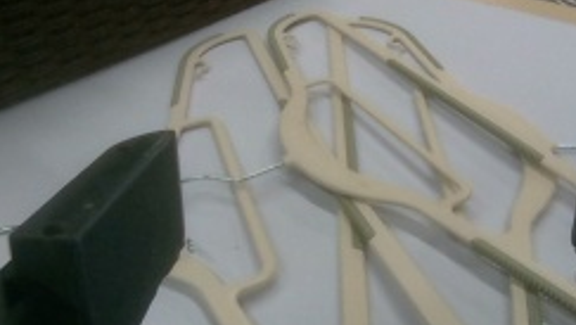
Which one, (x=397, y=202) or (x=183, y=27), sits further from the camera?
(x=183, y=27)

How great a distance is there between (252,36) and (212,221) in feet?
0.747

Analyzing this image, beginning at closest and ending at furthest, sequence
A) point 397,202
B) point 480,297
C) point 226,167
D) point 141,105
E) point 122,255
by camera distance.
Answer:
1. point 122,255
2. point 480,297
3. point 397,202
4. point 226,167
5. point 141,105

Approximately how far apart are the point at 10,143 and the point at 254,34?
212 mm

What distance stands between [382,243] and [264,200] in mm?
72

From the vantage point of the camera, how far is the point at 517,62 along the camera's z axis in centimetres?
38.4

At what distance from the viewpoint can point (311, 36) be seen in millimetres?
452

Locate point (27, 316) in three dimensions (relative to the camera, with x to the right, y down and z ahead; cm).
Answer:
(-3.2, 1.9, 6.8)

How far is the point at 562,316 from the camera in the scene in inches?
8.37

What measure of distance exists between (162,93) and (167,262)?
0.314 m

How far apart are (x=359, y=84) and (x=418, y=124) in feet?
0.214

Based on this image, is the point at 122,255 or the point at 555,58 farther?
the point at 555,58

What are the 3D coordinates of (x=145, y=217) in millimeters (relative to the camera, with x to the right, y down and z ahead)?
(-22, 8, 85)

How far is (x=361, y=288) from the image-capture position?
0.769 ft

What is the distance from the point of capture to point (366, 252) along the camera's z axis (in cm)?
25.1

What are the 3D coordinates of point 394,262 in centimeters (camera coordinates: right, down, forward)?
(5.1, 4.6, 24.3)

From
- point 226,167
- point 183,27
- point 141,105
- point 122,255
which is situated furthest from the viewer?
point 183,27

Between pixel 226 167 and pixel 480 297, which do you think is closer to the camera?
pixel 480 297

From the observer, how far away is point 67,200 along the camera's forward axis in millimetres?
74

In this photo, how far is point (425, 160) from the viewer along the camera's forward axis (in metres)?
0.303

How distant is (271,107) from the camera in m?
0.363

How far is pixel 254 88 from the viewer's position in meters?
0.387

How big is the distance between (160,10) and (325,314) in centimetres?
31.6
